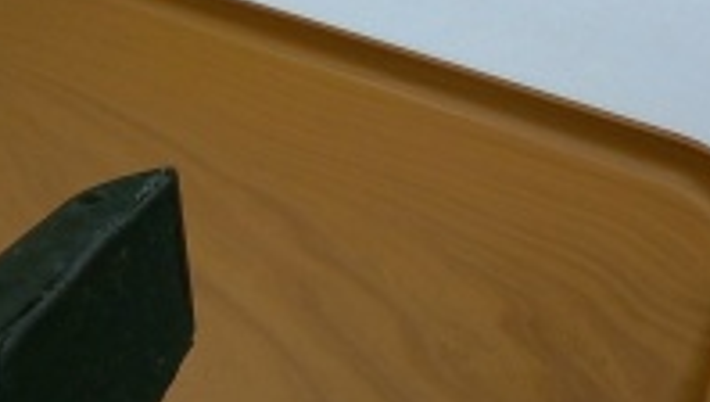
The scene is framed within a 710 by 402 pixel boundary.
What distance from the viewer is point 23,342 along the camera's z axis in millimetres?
67

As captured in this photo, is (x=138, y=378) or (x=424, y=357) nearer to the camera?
(x=138, y=378)

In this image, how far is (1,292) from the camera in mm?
72

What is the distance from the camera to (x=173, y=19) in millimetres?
308

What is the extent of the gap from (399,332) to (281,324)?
0.096 feet

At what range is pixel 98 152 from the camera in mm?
253

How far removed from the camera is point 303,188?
23.2 cm

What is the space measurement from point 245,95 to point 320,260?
83 mm

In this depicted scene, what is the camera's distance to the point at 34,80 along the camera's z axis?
0.286 m

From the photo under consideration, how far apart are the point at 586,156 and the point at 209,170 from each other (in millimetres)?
114

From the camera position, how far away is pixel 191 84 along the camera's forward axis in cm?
27.6

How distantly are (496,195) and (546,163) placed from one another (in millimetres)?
21

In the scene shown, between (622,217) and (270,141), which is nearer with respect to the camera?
(622,217)

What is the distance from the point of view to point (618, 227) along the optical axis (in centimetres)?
20.8

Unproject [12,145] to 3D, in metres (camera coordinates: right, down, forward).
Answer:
(-0.107, -0.018, 0.259)

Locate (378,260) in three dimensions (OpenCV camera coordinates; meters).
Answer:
(0.007, 0.016, 0.209)

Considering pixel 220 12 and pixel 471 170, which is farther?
pixel 220 12

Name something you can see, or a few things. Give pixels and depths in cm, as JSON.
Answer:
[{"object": "tray", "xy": [141, 138], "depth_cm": 25.6}]
